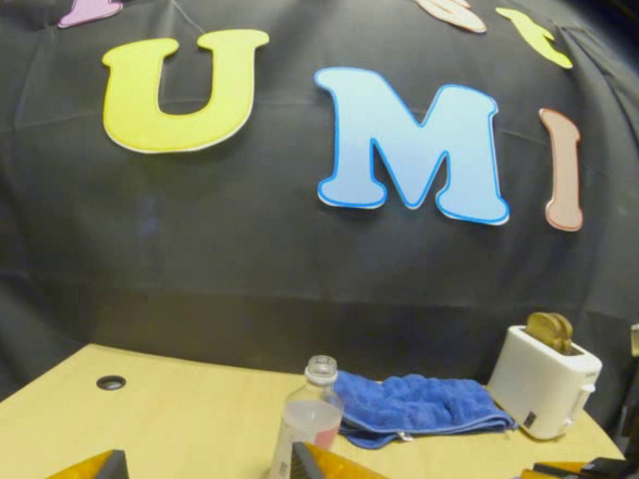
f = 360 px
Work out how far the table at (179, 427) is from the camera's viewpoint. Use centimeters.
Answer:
41.7 cm
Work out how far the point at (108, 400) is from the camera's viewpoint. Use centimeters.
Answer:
43.8 cm
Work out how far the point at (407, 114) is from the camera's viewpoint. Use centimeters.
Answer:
64.3 cm
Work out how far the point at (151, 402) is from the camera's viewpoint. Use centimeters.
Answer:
46.7 cm
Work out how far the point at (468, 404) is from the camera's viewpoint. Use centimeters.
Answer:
52.6 cm
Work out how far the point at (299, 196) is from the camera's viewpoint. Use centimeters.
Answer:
62.1 cm
